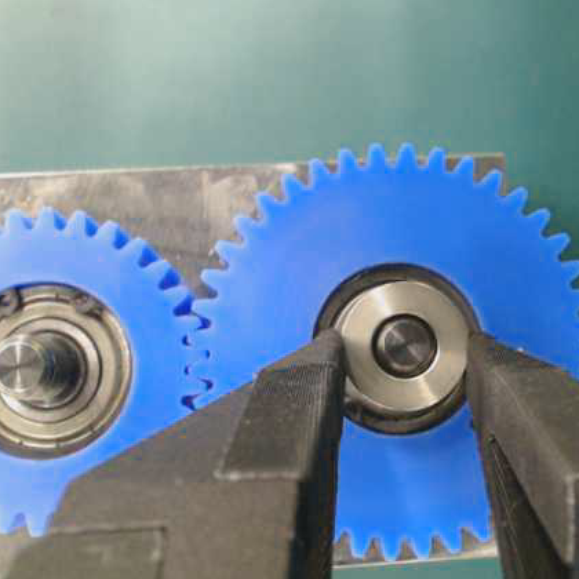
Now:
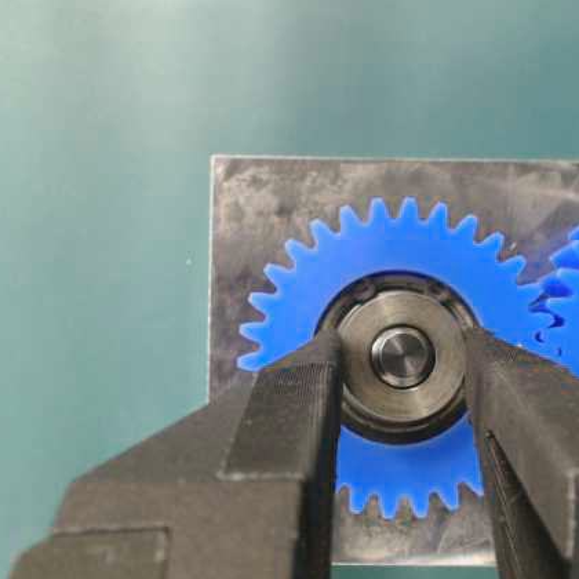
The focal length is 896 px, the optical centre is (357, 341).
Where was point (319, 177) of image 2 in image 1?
[7, 194]
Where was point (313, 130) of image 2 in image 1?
[26, 149]
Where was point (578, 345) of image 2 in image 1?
[227, 345]
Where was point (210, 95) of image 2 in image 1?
out of view
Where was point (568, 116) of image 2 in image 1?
[285, 121]
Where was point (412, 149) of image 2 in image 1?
[129, 163]
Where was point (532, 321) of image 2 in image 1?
[178, 325]
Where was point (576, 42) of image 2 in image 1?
[289, 48]
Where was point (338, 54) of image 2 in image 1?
[48, 71]
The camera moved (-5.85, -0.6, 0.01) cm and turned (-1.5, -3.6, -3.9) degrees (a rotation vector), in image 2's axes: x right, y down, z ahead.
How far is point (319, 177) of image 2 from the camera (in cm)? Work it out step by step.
Same point in image 1: (7, 194)
Lens distortion: small
With the camera's turn undone = (7, 194) rotated by (1.5, 3.6, 3.9) degrees = (80, 152)
Parallax in x = 80 - 319 = -239 px
Pixels from centre = 80 - 357 = -277 px
Depth = (focal length * move right - pixels from centre * move ahead) / parallax = (896 * (-5.85) - (-277) * 0.01) / (-239) = (-5241.6 - (-2.77)) / (-239) = -5238.83 / (-239) = 21.9 cm
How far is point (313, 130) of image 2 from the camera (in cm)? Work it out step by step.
Same point in image 1: (26, 149)
Lens distortion: small
With the camera's turn undone = (26, 149) rotated by (1.5, 3.6, 3.9) degrees = (101, 109)
Parallax in x = 101 - 313 = -212 px
Pixels from centre = 101 - 357 = -256 px
Depth = (focal length * move right - pixels from centre * move ahead) / parallax = (896 * (-5.85) - (-256) * 0.01) / (-212) = (-5241.6 - (-2.56)) / (-212) = -5239.04 / (-212) = 24.7 cm
